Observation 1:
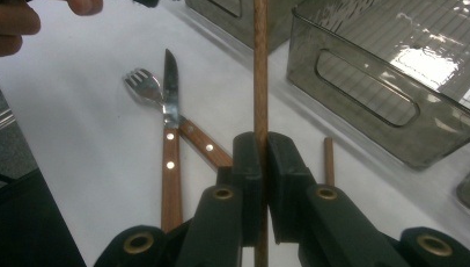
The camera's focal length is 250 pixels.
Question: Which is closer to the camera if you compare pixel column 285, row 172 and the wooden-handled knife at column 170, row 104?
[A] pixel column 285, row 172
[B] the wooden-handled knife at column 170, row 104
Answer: [A]

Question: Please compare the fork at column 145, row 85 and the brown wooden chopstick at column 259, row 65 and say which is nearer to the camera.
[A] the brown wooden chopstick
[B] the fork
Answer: [A]

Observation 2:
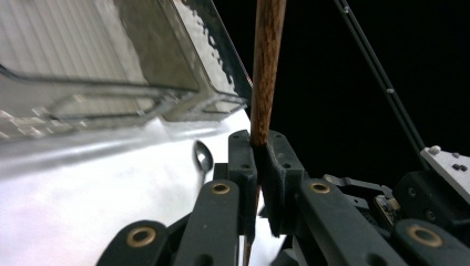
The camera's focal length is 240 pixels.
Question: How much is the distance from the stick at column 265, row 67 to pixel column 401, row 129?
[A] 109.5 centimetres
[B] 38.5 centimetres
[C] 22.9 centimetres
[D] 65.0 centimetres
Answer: [A]

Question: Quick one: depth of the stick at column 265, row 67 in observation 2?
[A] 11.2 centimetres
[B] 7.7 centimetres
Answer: [B]

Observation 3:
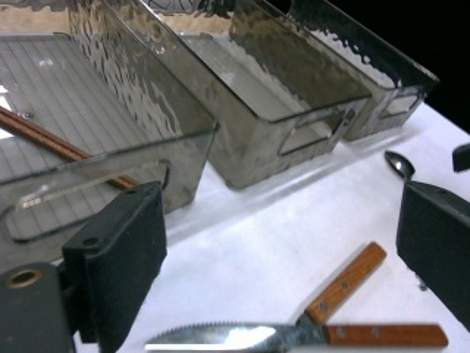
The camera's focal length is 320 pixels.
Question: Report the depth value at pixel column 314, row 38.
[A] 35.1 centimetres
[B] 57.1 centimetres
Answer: [A]

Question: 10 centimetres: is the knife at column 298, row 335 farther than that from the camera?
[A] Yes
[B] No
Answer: [A]

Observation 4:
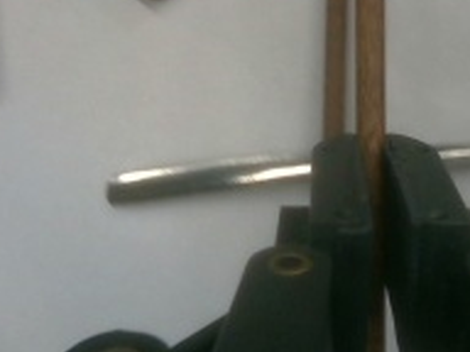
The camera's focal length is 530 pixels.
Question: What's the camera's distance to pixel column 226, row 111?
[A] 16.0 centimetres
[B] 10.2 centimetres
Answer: [A]

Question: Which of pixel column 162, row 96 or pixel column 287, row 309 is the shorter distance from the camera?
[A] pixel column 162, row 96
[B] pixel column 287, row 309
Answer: [B]

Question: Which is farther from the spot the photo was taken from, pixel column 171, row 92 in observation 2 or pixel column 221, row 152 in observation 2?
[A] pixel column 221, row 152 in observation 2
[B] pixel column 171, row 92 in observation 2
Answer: [A]

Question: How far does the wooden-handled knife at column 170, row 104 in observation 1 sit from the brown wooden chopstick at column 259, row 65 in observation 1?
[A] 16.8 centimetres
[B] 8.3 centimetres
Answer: [A]

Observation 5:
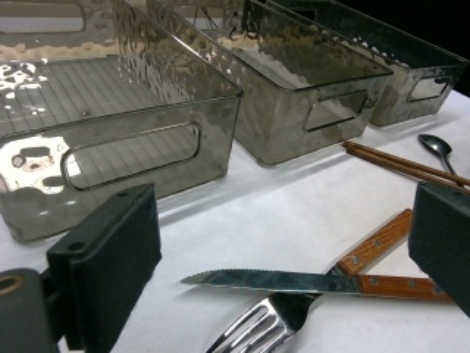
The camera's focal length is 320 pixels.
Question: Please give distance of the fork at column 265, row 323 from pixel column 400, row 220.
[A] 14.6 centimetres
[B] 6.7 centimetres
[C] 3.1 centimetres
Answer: [A]

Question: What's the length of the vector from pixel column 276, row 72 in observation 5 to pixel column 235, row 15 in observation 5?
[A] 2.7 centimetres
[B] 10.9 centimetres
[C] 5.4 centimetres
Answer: [B]

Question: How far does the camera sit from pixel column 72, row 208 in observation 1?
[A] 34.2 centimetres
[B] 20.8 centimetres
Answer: [B]

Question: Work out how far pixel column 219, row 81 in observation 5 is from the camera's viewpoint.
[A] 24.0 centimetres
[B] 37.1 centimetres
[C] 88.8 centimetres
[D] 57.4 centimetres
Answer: [A]

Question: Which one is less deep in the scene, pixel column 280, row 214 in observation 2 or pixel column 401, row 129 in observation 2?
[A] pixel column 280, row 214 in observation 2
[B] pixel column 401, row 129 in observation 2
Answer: [A]

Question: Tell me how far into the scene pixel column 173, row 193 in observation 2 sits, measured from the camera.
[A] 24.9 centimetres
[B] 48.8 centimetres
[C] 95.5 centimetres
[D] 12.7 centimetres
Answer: [A]

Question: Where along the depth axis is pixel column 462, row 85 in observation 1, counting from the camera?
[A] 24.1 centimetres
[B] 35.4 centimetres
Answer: [A]

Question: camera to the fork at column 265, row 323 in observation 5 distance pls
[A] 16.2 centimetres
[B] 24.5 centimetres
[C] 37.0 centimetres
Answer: [A]

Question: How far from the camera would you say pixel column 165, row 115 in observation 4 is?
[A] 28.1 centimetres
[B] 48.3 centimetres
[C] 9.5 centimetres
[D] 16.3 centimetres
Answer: [D]

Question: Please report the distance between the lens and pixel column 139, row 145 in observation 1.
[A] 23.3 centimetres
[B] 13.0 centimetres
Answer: [A]

